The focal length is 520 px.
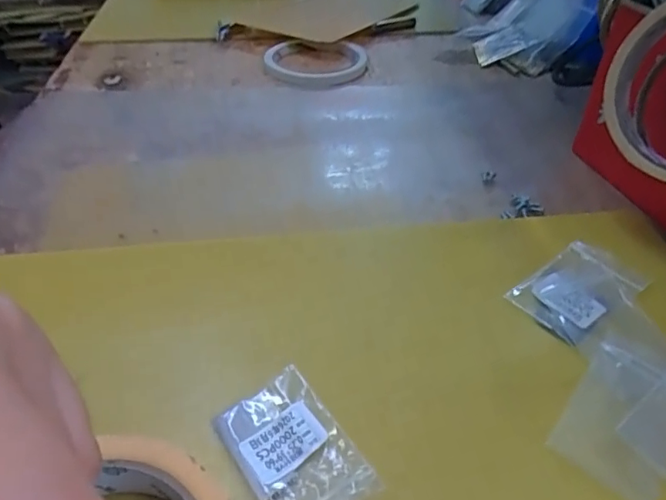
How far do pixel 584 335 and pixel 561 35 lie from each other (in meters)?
0.345

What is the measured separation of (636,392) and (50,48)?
2404 millimetres

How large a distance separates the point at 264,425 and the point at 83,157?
0.816ft

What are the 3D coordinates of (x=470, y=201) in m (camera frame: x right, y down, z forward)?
(0.086, -0.030, 0.325)

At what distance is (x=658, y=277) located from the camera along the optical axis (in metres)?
0.264

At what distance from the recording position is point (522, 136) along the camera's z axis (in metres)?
0.375

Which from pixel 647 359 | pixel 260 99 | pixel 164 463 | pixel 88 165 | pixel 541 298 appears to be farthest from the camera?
pixel 260 99

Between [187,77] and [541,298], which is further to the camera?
[187,77]

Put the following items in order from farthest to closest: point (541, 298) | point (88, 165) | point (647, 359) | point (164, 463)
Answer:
point (88, 165) > point (541, 298) > point (647, 359) > point (164, 463)

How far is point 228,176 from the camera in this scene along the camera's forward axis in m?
0.370

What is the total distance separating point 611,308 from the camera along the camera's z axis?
0.245 m

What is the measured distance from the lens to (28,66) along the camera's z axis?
2110 millimetres

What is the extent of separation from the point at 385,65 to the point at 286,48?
0.098 metres

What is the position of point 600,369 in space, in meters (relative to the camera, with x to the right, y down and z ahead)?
(0.111, 0.050, 0.214)

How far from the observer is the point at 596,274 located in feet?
0.848

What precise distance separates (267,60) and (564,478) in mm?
431

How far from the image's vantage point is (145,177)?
0.363m

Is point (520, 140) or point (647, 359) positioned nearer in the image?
point (647, 359)

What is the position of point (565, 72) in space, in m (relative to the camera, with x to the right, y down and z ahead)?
(0.198, -0.150, 0.439)

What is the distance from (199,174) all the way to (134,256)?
0.102 m

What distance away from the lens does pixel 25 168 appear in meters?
0.347

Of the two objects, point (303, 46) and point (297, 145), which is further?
point (303, 46)

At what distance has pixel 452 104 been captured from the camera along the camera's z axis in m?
0.414
